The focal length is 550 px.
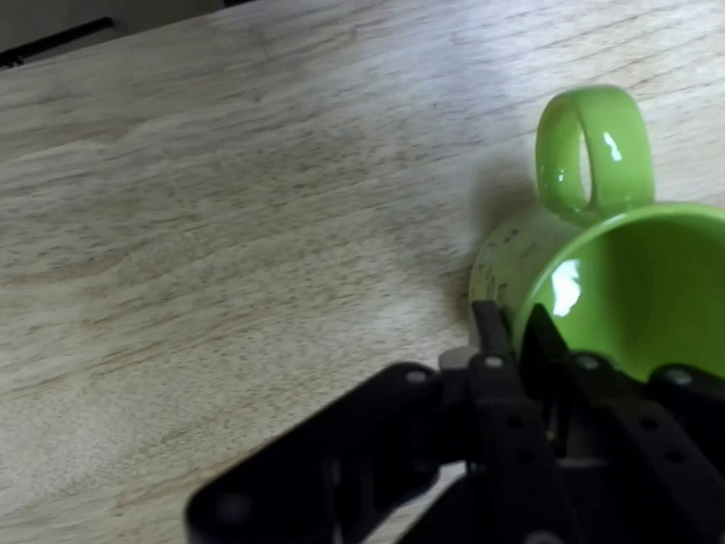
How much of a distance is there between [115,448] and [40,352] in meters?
0.055

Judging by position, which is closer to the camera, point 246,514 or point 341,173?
point 246,514

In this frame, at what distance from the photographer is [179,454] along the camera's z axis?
10.51 inches

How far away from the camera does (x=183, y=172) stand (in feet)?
0.837

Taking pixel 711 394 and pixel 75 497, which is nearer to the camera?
pixel 711 394

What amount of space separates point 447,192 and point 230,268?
0.343ft

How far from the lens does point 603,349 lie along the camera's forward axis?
0.234 meters

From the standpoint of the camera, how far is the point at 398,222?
9.94 inches

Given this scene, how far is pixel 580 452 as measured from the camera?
112 mm

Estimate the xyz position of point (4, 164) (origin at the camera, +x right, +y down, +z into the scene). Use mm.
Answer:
(-156, -47, 258)

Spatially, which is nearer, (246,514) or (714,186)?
(246,514)

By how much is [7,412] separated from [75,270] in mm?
73

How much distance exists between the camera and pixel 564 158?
0.199 m

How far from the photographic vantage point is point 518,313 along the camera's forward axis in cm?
15.2

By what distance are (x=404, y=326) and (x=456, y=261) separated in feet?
0.127

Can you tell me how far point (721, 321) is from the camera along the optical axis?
0.176 meters

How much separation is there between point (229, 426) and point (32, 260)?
0.377 feet

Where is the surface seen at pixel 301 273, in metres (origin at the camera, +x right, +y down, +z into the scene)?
(-0.027, 0.001, 0.257)

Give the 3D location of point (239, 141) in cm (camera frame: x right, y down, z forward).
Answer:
(-5.4, -5.8, 25.3)

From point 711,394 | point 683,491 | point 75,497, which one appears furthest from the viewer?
point 75,497

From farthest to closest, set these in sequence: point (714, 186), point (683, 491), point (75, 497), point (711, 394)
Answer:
point (75, 497)
point (714, 186)
point (711, 394)
point (683, 491)

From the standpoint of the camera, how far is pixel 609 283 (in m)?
0.229

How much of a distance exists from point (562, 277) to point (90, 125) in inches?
8.54
